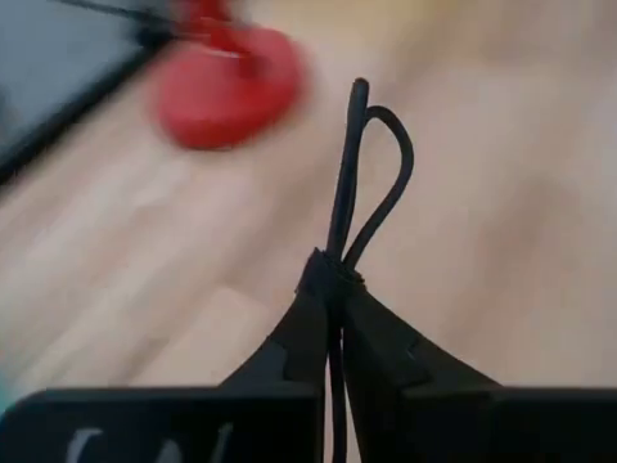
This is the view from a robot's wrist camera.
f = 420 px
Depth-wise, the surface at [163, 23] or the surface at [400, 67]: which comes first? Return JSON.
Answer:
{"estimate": "surface at [400, 67]"}
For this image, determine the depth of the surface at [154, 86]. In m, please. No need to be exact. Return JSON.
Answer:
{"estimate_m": 0.36}
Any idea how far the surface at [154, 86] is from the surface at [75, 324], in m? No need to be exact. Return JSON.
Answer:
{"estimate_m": 0.21}
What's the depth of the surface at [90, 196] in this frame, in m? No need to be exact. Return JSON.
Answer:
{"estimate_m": 0.34}
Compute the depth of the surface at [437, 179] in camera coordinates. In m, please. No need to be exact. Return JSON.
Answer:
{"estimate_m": 0.28}
